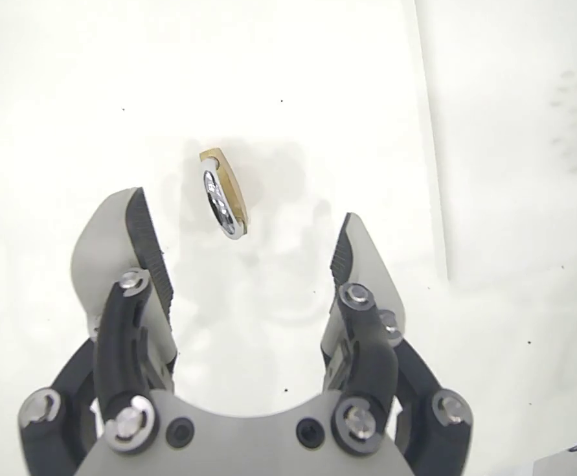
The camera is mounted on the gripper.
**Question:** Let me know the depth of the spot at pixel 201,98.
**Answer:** 6.4 in

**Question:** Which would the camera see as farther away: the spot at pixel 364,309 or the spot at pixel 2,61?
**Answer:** the spot at pixel 2,61

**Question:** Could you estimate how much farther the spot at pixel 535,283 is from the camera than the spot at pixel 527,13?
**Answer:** 2.1 in

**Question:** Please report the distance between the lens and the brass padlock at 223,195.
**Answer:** 5.8 in

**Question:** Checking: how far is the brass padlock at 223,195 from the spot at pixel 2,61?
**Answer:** 5.9 in

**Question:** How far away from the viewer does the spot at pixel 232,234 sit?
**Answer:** 6.3 in

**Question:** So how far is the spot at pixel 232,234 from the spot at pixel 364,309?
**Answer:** 3.5 in

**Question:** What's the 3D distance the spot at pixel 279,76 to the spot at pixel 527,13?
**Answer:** 5.7 in

